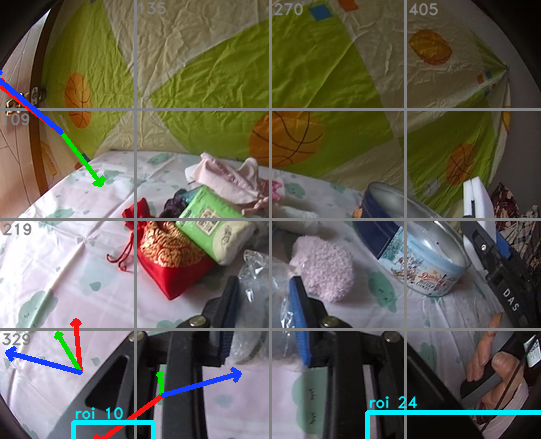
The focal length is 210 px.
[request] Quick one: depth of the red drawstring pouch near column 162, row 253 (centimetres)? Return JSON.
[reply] {"estimate_cm": 16.5}
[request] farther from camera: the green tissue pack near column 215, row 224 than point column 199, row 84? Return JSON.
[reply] {"estimate": false}
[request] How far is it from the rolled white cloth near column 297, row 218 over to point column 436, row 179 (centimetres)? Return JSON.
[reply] {"estimate_cm": 51.9}
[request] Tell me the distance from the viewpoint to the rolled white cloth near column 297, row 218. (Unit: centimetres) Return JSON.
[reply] {"estimate_cm": 27.0}
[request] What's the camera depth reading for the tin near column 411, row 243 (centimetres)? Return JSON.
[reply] {"estimate_cm": 22.6}
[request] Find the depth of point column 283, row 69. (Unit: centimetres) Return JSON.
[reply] {"estimate_cm": 29.5}
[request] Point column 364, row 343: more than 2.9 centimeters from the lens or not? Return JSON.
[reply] {"estimate": true}
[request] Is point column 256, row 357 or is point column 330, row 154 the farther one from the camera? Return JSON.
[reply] {"estimate": "point column 330, row 154"}
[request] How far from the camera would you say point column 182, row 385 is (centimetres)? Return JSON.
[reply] {"estimate_cm": 4.5}
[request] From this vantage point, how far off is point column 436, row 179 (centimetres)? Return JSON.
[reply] {"estimate_cm": 44.3}
